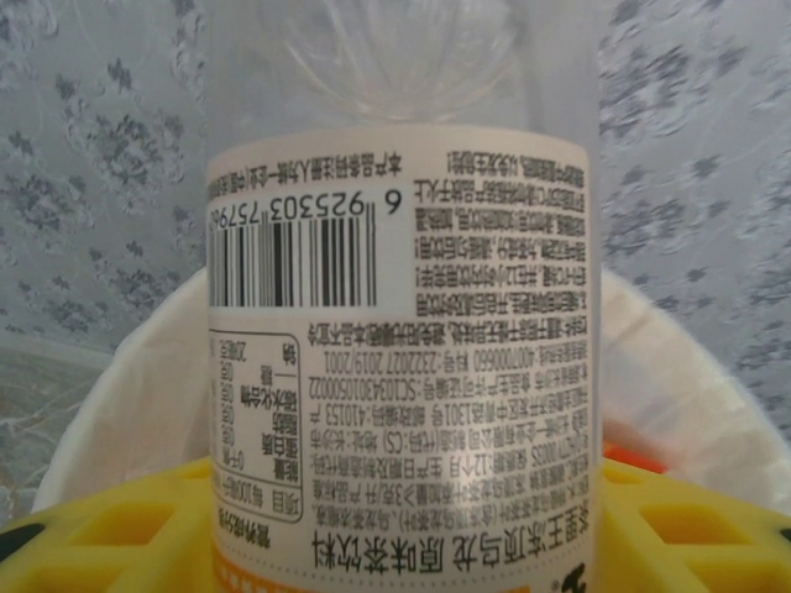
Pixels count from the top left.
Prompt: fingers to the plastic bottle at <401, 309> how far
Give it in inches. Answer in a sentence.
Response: The plastic bottle at <401, 309> sits 2.1 inches from the gripper's fingertips.

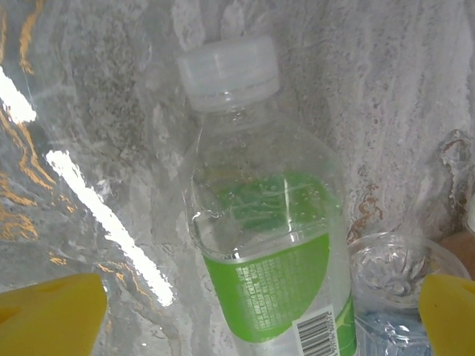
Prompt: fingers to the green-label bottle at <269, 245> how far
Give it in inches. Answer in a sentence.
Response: The green-label bottle at <269, 245> sits 0.6 inches from the gripper's fingertips.

